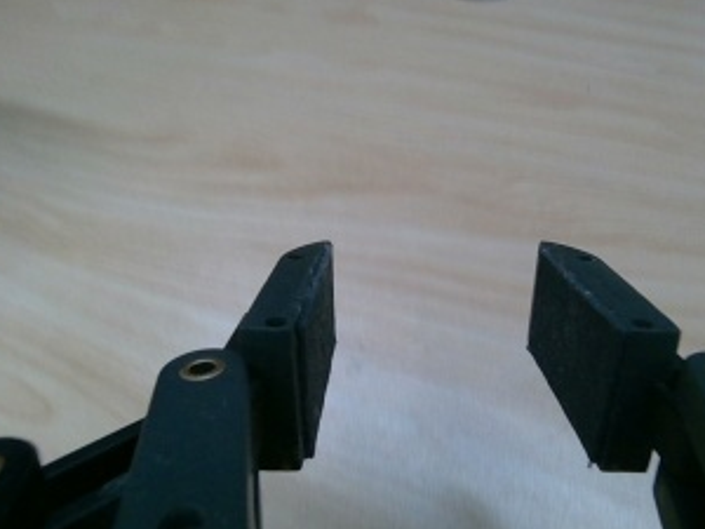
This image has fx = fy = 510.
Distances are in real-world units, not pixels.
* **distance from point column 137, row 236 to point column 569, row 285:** 16.8 cm.
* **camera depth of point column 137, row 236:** 20.2 cm.
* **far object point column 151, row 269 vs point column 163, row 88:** Point column 163, row 88.
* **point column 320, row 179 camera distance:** 22.2 cm.
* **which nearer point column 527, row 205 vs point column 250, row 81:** Point column 527, row 205.
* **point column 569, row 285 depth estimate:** 8.4 cm.
